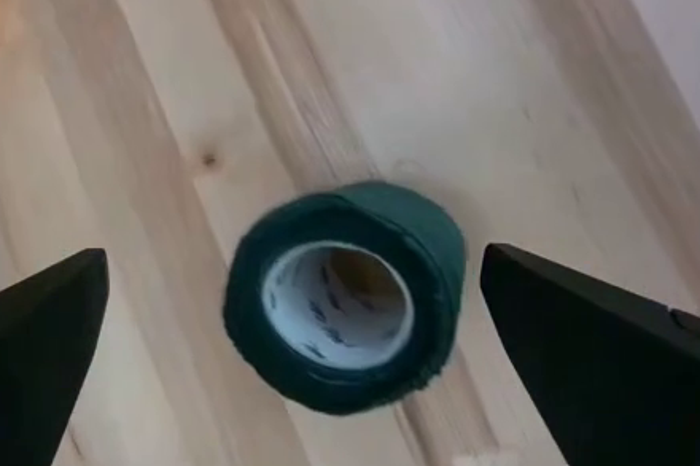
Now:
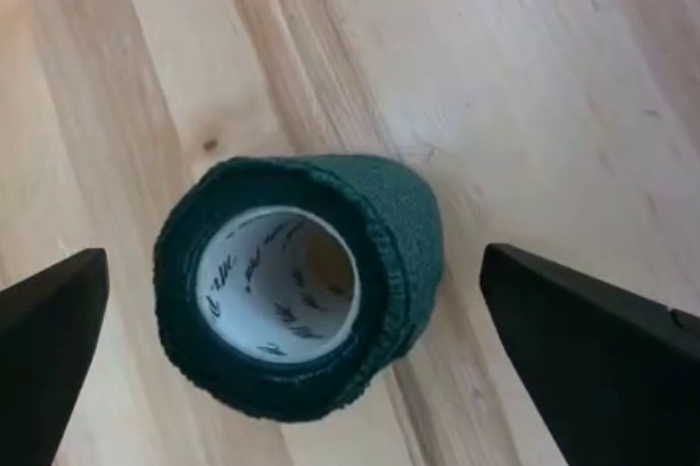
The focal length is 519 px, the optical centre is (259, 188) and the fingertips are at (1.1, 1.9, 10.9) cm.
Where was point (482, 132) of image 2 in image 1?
[443, 142]
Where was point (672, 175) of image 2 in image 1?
[592, 170]
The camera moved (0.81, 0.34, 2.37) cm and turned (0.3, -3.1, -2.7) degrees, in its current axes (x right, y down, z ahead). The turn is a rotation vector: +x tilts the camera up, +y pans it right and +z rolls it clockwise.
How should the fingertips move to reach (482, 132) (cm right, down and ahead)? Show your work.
Match in image 1: (443, 142)
Lens distortion: small
With the camera's turn undone = (443, 142) rotated by (-0.3, 3.1, 2.7) degrees = (477, 153)
Disparity in y = 153 − 132 = 21 px
Pixels from centre = 153 − 188 = -35 px
Depth = (focal length × move down − pixels from centre × move ahead) ÷ disparity = (519 × 0.34 − (-35) × 2.37) ÷ 21 = (176.46 − (-82.95)) ÷ 21 = 259.41 ÷ 21 = 12.4 cm
Right of the camera = (x − centre x) × depth ÷ focal length = (482 − 259) × 12.4 ÷ 519 = 5.3 cm
Down from the camera = (y − centre y) × depth ÷ focal length = (132 − 188) × 12.4 ÷ 519 = -1.3 cm
From the fingertips = (right, down, depth) − fingertips = (5.3, -1.3, 12.4) − (1.1, 1.9, 10.9) = (4.2, -3.2, 1.5) cm
Is that point where the fingertips would close? no
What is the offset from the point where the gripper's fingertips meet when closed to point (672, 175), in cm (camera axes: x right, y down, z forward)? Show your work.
Match in image 1: (592, 170)
Lens distortion: small
With the camera's turn undone = (592, 170) rotated by (-0.3, 3.1, 2.7) degrees = (634, 189)
Disparity in x = 634 − 672 = -38 px
Pixels from centre = 634 − 259 = 375 px
Depth = (focal length × move right − pixels from centre × move ahead) ÷ disparity = (519 × 0.81 − 375 × 2.37) ÷ (-38) = (420.39 − 888.75) ÷ (-38) = -468.36 ÷ (-38) = 12.3 cm
Right of the camera = (x − centre x) × depth ÷ focal length = (672 − 259) × 12.3 ÷ 519 = 9.8 cm
Down from the camera = (y − centre y) × depth ÷ focal length = (175 − 188) × 12.3 ÷ 519 = -0.3 cm
From the fingertips = (right, down, depth) − fingertips = (9.8, -0.3, 12.3) − (1.1, 1.9, 10.9) = (8.7, -2.2, 1.4) cm
Is that point where the fingertips would close? no
